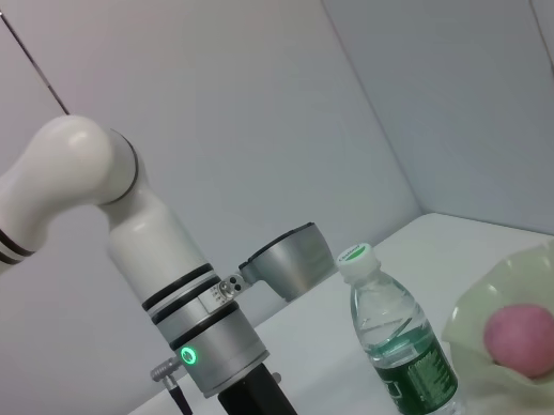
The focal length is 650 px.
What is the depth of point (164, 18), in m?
0.837
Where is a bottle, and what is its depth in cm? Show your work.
Location: (395, 334)
Opposite edges: (368, 356), (428, 323)
Apparent size = √((428 − 368)² + (356 − 323)²) = 68 px
Physical size ≈ 5.7 cm
Distance = focal length × physical size / apparent size = 650 × 5.7 / 68 = 54.5 cm
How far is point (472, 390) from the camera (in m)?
0.593
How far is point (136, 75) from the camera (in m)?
0.837
